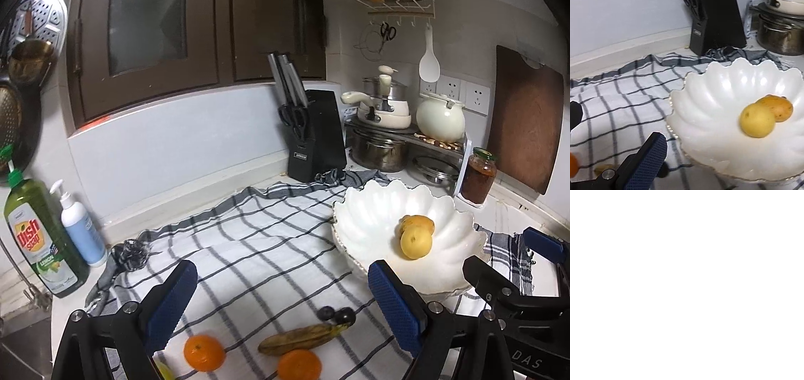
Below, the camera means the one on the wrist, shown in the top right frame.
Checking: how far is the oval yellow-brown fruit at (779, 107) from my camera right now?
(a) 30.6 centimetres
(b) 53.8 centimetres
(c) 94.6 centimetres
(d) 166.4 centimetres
(a)
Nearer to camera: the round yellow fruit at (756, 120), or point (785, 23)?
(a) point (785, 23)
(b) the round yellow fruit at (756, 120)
(b)
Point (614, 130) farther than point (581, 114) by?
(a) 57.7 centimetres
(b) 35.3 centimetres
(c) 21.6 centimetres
(c)
